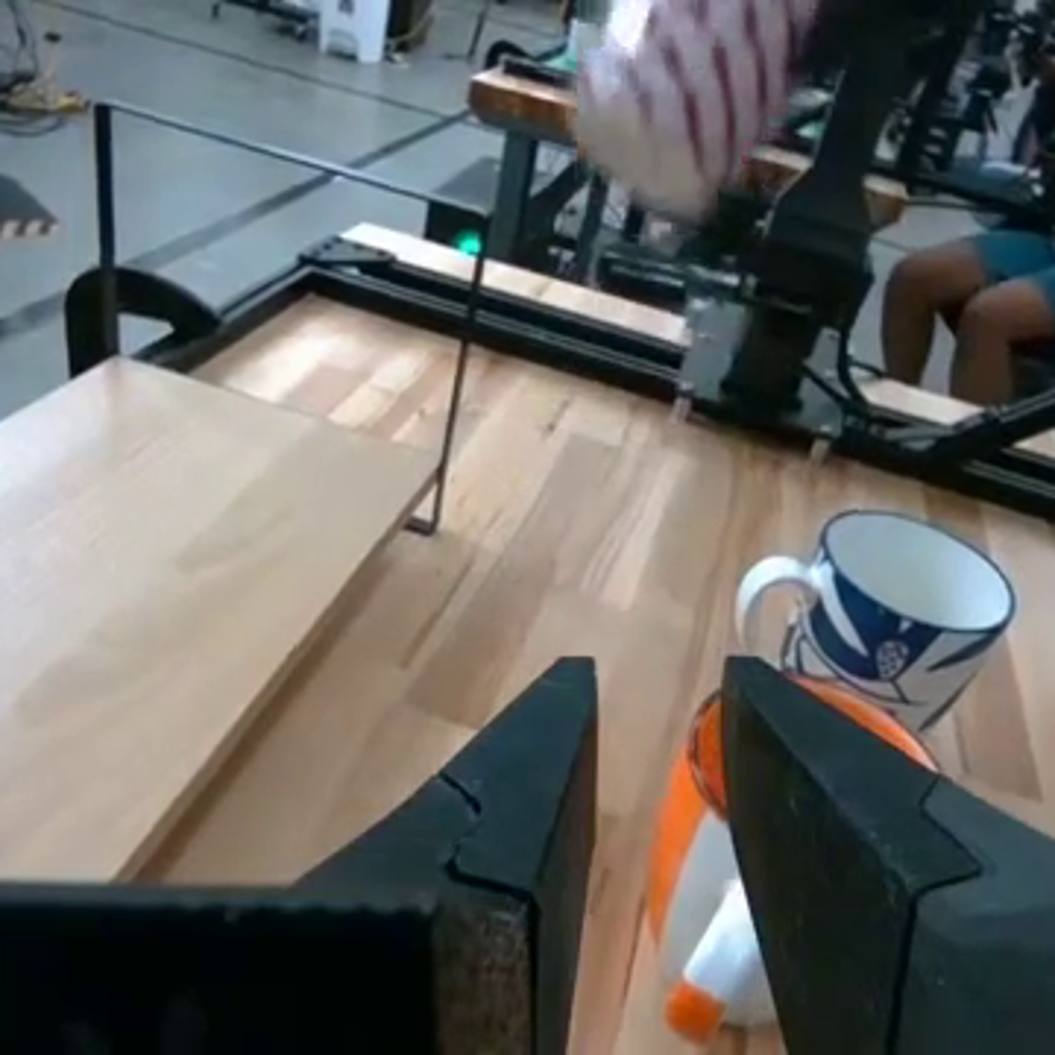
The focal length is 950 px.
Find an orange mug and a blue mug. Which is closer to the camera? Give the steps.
Orange mug: pixel (716, 991), depth: about 26.0 cm
Blue mug: pixel (901, 654), depth: about 38.3 cm
Compare the depths: 26.0 < 38.3
Closer: orange mug
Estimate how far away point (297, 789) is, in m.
0.374
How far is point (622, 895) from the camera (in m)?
0.367
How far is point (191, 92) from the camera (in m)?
4.047
